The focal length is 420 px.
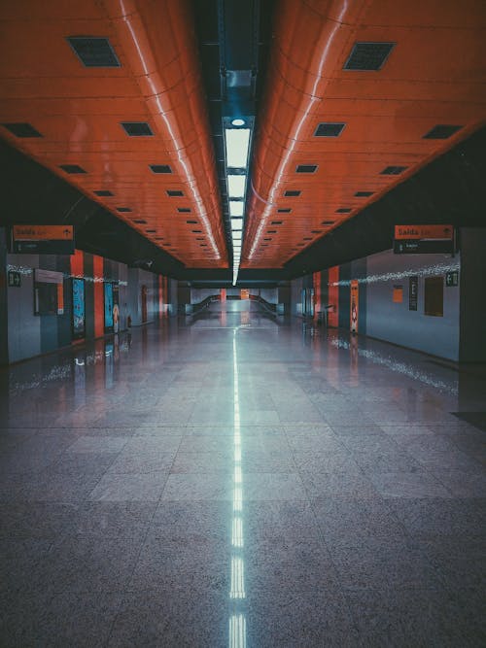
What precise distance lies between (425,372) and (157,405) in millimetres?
5927

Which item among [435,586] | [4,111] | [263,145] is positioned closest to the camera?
[435,586]

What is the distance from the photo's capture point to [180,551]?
2.60m

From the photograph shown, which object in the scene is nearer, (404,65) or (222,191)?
(404,65)

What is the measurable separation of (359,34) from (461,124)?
9.88 ft

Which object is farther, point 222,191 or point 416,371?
point 222,191

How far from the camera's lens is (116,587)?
2270 mm

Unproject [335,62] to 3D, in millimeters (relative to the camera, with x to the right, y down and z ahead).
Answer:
(839, -2363, 3822)

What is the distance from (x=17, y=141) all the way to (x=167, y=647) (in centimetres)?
696

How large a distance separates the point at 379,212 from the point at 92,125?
8.44m

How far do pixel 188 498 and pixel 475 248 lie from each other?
9.56 m

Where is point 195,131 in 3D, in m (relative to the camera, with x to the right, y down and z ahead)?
(-0.63, -2.58, 5.66)

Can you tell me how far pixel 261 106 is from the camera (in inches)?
211

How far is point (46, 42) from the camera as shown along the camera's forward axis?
3818 mm

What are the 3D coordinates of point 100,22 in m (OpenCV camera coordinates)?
(-1.17, -2.47, 3.46)

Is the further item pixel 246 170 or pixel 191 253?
pixel 191 253

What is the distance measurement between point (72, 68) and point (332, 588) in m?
4.99

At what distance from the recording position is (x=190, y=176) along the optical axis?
25.7 ft

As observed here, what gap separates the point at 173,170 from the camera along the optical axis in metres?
7.64

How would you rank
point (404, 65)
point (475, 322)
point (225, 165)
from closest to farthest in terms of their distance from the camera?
point (404, 65) < point (225, 165) < point (475, 322)

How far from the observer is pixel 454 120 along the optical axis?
5.66m

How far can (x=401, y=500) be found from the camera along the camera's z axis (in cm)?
323

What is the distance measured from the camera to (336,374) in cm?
879
